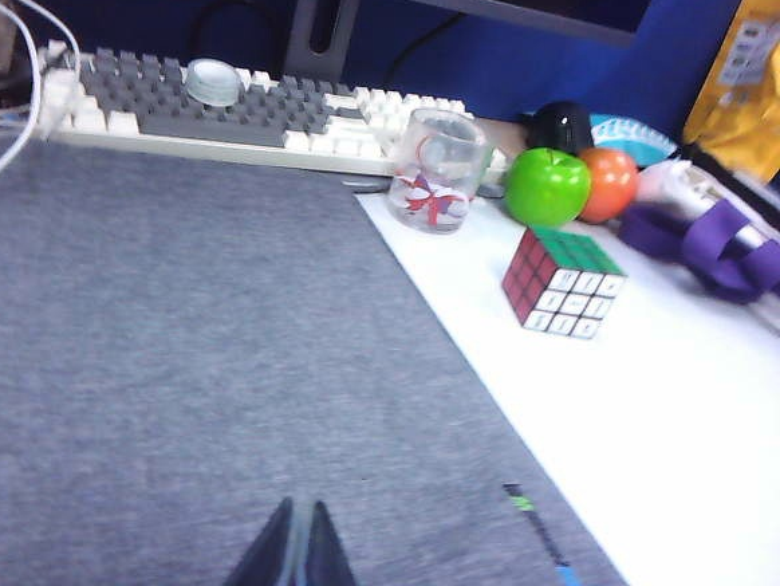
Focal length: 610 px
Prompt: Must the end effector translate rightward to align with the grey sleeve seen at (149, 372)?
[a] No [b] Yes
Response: [a] No

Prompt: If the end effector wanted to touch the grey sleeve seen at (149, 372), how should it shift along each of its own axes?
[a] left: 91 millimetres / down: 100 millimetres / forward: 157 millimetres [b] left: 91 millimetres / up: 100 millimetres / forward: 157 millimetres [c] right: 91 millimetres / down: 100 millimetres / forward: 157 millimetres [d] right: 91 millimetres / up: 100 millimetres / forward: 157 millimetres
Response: [a] left: 91 millimetres / down: 100 millimetres / forward: 157 millimetres

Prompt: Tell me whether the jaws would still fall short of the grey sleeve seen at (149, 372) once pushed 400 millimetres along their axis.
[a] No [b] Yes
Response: [a] No

